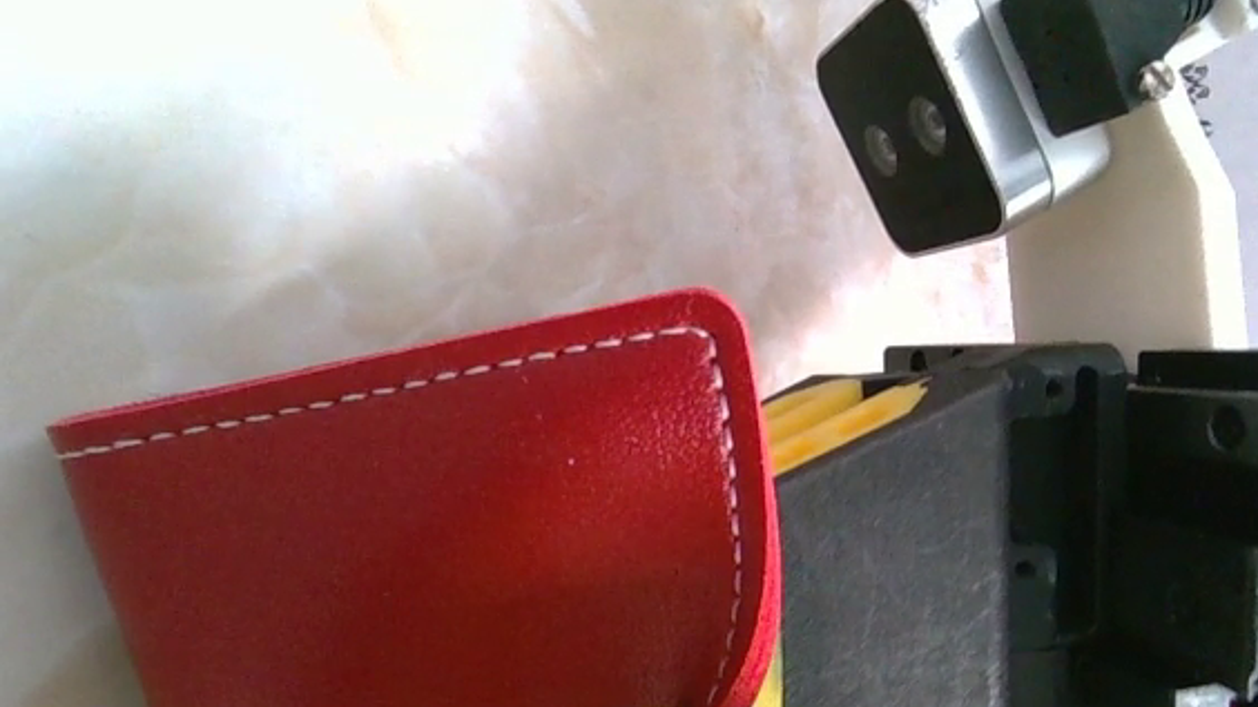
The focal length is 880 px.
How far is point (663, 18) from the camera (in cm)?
19.7
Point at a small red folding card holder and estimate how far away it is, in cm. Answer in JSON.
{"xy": [398, 572], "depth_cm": 8.7}
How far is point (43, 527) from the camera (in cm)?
8.9
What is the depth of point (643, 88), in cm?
18.8
